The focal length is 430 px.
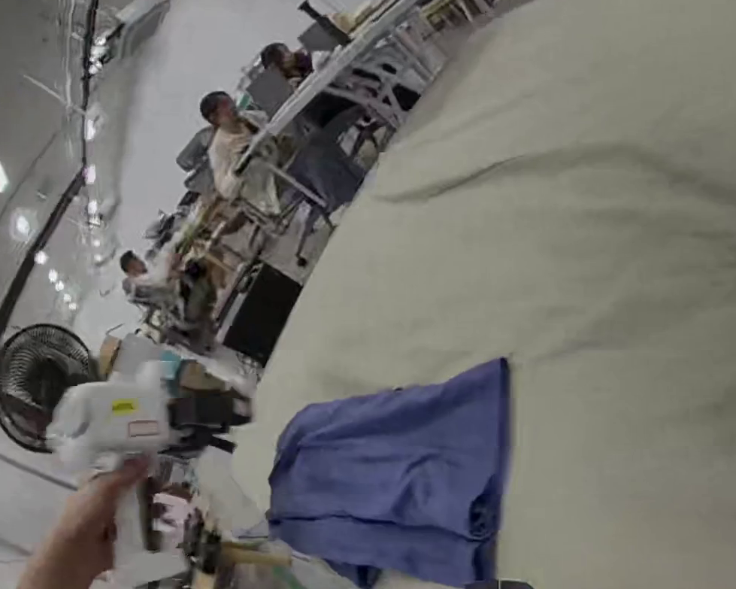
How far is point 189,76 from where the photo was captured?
8528 mm

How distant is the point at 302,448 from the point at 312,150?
6.856 feet

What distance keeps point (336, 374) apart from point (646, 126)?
51.3 centimetres

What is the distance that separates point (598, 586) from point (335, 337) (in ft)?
1.742

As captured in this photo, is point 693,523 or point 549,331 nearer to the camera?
point 693,523

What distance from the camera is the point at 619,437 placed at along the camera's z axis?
244 mm

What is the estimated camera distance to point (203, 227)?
3610 mm

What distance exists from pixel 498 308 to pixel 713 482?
0.266m

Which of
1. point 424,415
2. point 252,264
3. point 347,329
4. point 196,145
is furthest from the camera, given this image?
point 196,145

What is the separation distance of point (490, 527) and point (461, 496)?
3.8 cm

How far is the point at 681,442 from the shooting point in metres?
0.206

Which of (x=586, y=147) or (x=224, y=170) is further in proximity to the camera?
(x=224, y=170)

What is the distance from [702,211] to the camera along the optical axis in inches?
11.09

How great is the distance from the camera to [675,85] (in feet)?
1.297

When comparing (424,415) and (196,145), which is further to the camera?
(196,145)

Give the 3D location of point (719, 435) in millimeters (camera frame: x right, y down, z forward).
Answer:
(212, 78, 188)

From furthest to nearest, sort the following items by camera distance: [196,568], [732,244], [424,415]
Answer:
[196,568], [424,415], [732,244]

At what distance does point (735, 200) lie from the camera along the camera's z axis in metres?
0.260

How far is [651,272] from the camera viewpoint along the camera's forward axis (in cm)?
29.3

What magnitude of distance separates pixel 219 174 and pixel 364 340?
2.107 metres

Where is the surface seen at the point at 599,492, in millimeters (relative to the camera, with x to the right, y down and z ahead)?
(152, 130, 233)

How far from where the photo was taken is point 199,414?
44.4cm

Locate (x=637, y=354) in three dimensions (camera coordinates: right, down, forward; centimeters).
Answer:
(19.5, 3.8, 26.6)
